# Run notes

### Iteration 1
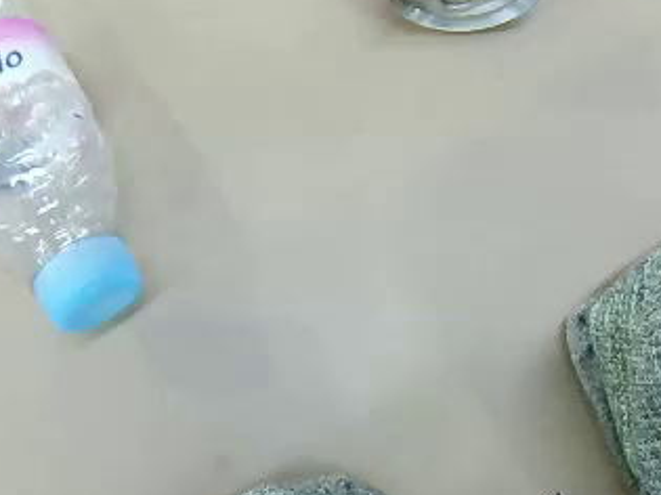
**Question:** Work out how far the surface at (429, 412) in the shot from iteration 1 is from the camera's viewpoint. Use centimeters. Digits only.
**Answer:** 23.5


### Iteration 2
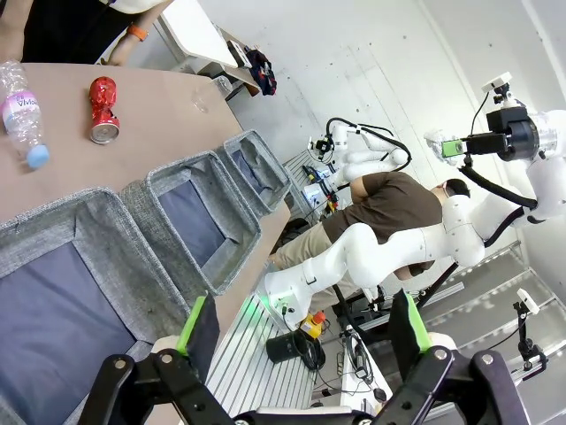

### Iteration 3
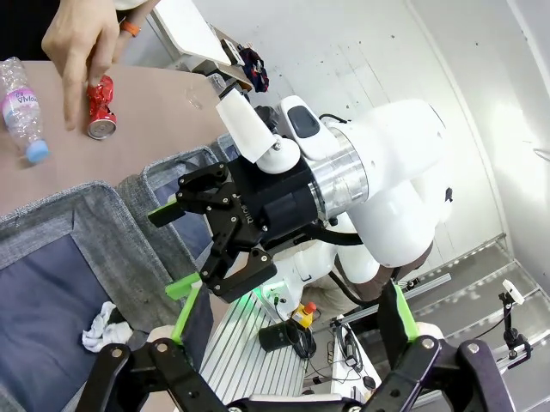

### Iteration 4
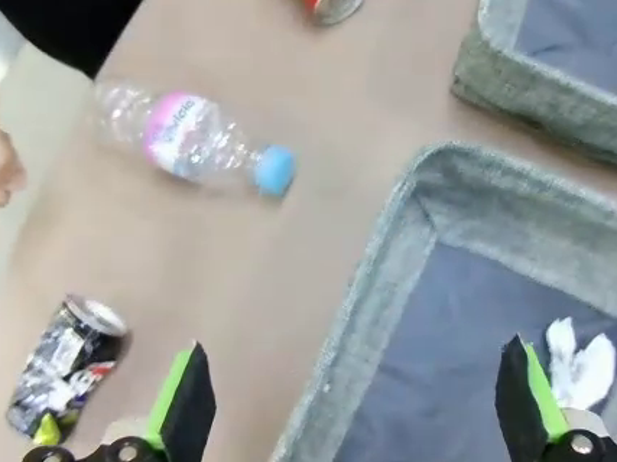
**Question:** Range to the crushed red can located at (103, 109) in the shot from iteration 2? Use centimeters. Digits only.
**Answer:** 45.5

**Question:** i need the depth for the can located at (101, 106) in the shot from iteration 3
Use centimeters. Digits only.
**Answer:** 45.5


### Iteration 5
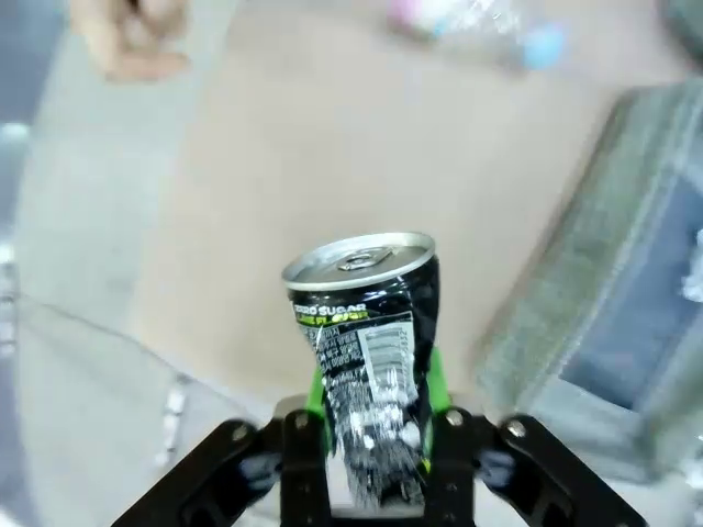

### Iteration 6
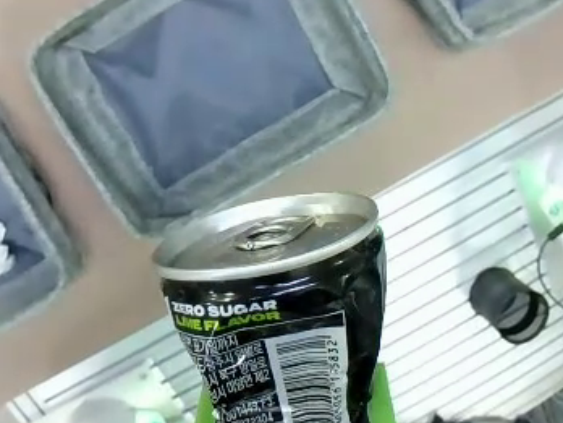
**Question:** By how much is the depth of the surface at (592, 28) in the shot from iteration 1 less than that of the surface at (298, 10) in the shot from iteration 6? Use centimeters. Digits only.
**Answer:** 31.6

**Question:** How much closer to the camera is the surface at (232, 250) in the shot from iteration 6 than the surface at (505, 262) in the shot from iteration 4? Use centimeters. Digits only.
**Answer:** 22.6

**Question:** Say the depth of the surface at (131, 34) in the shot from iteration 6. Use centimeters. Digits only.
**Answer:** 55.8

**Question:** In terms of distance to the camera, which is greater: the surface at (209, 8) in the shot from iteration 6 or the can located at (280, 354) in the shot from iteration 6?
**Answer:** surface at (209, 8) in the shot from iteration 6

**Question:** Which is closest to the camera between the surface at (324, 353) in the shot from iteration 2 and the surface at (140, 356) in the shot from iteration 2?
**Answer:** surface at (140, 356) in the shot from iteration 2

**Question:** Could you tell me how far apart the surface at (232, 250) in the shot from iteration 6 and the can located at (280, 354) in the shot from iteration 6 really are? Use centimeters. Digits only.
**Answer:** 2.3

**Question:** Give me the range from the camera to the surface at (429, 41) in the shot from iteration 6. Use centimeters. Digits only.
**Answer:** 60.2

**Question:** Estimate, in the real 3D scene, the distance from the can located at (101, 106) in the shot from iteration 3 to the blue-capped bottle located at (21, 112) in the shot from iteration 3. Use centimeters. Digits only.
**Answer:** 17.1

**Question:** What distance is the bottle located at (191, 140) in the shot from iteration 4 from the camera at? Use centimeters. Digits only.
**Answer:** 34.5

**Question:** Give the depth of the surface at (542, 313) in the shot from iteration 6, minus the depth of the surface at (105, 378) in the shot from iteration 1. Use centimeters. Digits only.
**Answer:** 51.8

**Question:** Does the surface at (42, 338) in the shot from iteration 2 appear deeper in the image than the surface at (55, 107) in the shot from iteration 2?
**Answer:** no

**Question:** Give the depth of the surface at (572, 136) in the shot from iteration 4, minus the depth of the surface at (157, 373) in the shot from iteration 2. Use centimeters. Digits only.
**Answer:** 24.4

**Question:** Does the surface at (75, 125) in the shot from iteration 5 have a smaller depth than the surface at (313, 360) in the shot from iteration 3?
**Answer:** yes

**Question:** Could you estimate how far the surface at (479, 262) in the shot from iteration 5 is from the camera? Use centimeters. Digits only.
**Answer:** 27.7

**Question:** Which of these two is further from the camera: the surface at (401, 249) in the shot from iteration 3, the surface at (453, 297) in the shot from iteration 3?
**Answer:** surface at (453, 297) in the shot from iteration 3

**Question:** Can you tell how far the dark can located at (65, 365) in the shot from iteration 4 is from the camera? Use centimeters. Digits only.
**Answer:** 33.0

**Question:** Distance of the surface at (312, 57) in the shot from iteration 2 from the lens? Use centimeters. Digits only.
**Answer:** 325.4

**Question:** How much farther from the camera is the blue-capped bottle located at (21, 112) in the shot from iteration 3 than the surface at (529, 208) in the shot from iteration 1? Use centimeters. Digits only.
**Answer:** 5.0

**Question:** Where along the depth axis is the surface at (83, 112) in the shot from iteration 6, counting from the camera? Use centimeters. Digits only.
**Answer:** 56.0

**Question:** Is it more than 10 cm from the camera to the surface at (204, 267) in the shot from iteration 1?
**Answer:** yes

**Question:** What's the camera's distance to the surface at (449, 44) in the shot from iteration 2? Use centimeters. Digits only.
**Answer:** 294.4

